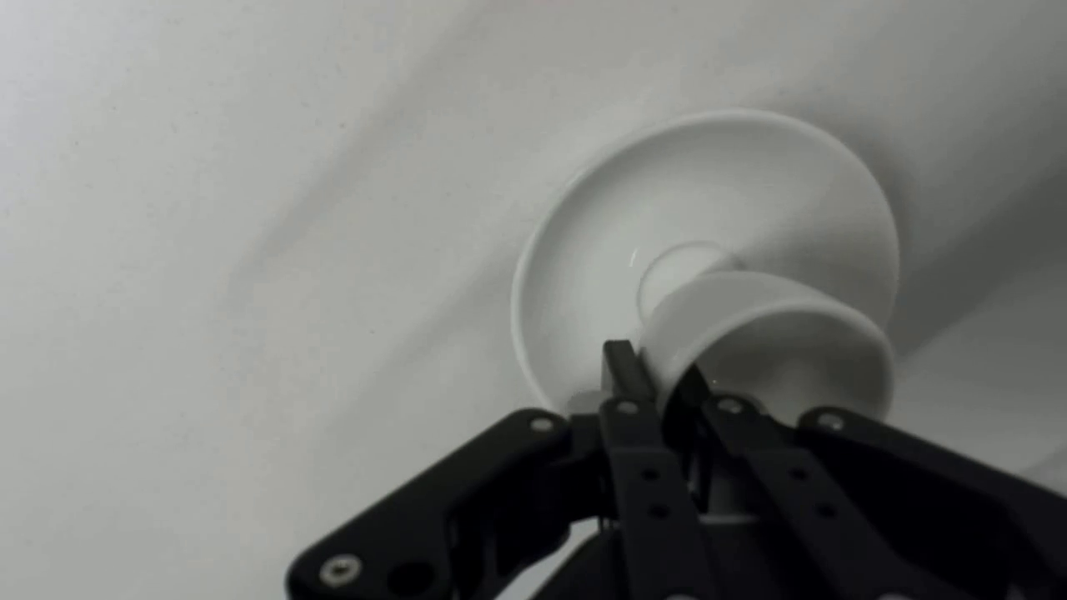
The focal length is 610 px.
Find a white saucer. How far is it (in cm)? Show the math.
Location: (731, 190)
Edge pixels: (511, 294), (884, 195)
Apparent span = √((884 − 511)² + (294 − 195)²) = 386 px
Physical span ≈ 11.3 cm
Depth = focal length × physical span / apparent span = 610 × 11.3 / 386 = 17.9 cm
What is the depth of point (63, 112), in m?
0.170
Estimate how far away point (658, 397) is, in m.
0.144
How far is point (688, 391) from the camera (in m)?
0.139
